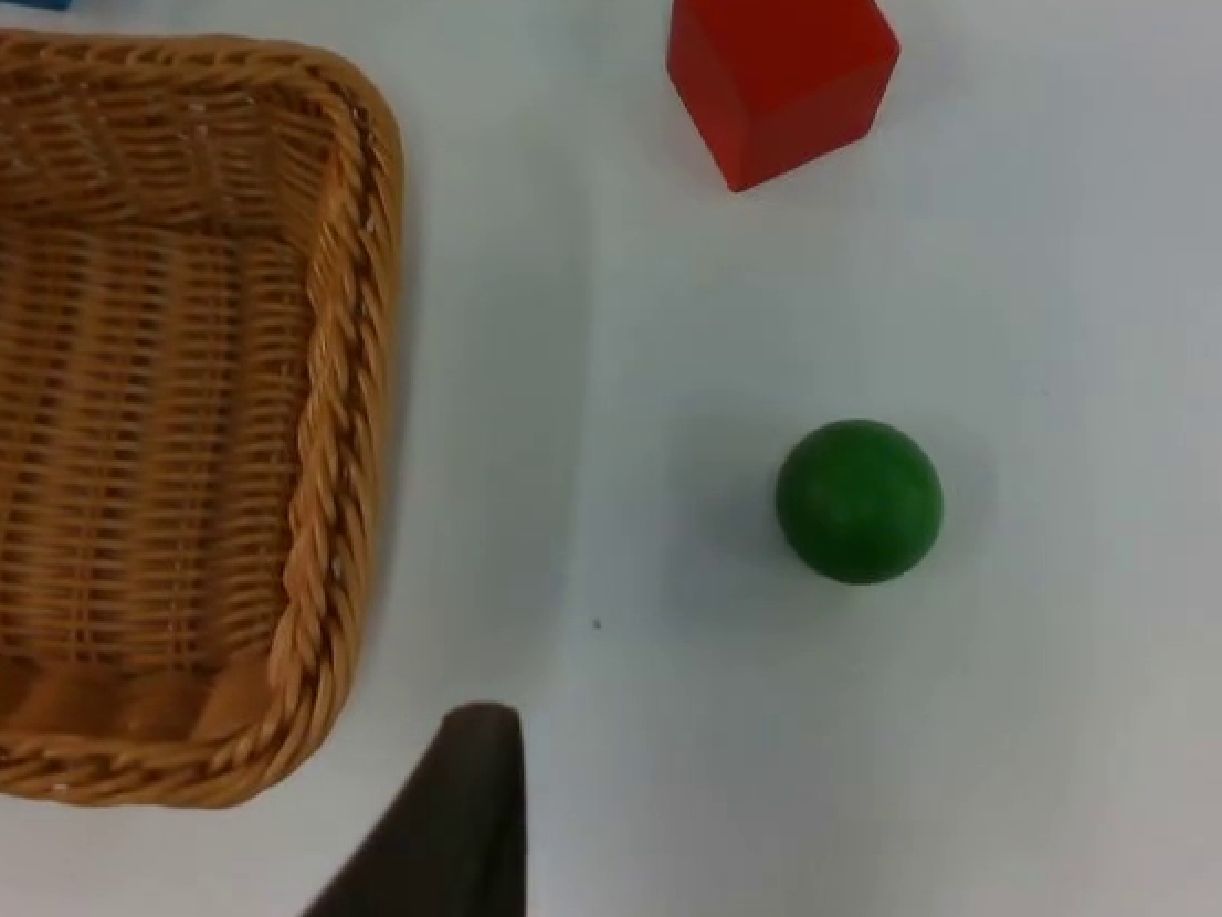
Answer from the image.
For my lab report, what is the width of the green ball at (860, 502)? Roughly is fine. About 4 cm, judging by the image.
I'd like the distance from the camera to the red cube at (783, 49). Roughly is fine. It's roughly 38 cm from the lens.
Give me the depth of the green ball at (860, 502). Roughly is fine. That's 34 cm.
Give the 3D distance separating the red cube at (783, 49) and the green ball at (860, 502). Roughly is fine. Somewhere around 13 cm.
